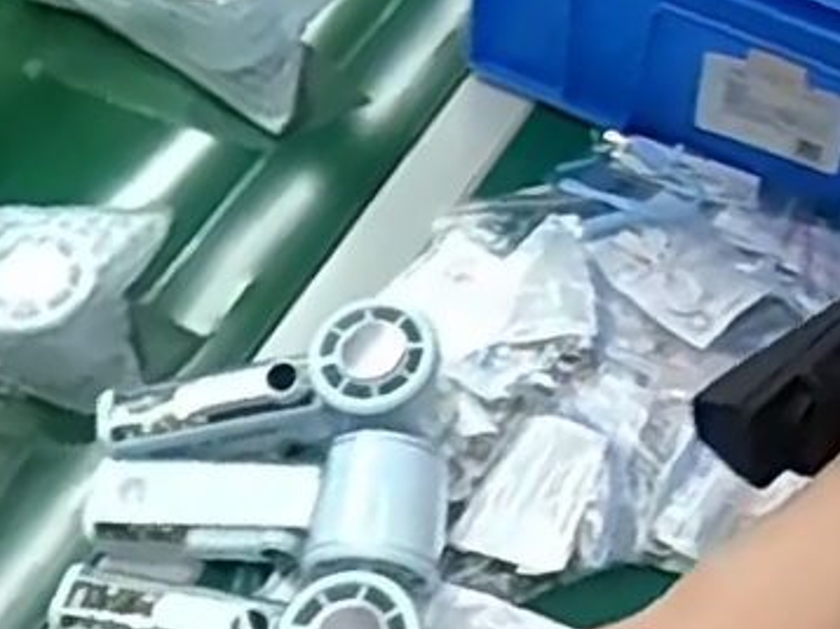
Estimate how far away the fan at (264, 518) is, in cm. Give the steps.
Edge pixels: (94, 473), (448, 513)
True size ≈ 15.7 cm
Apparent size = sqrt((448 - 94)^2 + (513 - 473)^2) = 356 px
Focal length ≈ 1410 px
Distance from the camera = focal length * true size / apparent size = 1410 * 15.7 / 356 = 62.2 cm
